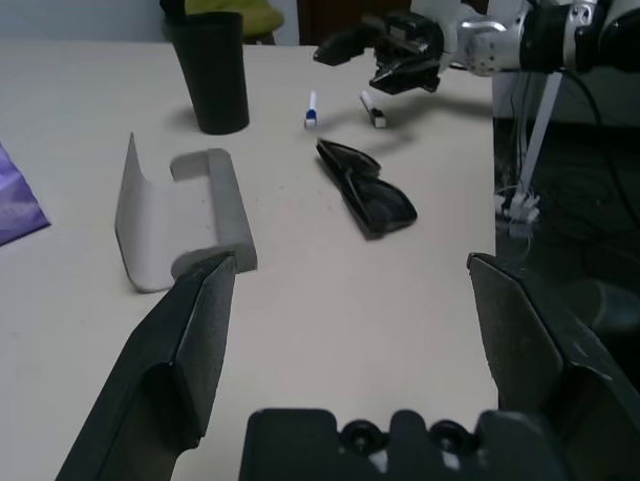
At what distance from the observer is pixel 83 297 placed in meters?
0.275

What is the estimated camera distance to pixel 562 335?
79mm

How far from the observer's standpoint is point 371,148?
0.429 m

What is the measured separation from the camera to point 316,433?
0.185ft

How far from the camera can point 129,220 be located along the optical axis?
290mm

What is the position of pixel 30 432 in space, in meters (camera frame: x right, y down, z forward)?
(-0.143, 0.095, 0.203)

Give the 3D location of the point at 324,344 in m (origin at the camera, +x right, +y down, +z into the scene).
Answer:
(0.003, 0.059, 0.234)

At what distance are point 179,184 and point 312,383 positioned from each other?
0.250 m

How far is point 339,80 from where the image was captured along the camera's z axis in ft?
2.022

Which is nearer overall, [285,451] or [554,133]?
[285,451]

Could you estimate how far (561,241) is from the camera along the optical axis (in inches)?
57.47

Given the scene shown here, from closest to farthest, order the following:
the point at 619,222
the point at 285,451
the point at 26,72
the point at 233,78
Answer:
the point at 285,451 → the point at 233,78 → the point at 26,72 → the point at 619,222

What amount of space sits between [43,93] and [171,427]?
2.386ft

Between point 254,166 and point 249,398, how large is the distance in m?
0.255

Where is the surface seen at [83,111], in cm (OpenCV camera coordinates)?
(-32.3, -17.6, 56.2)

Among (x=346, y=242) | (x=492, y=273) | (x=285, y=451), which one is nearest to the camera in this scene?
(x=285, y=451)

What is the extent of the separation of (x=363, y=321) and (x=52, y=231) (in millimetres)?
270

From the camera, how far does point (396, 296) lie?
260mm

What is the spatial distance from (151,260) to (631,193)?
1.960m

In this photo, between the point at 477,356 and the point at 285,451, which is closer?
the point at 285,451

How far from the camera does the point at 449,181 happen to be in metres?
0.367

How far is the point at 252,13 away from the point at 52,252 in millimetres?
1745

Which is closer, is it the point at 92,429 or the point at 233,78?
the point at 92,429
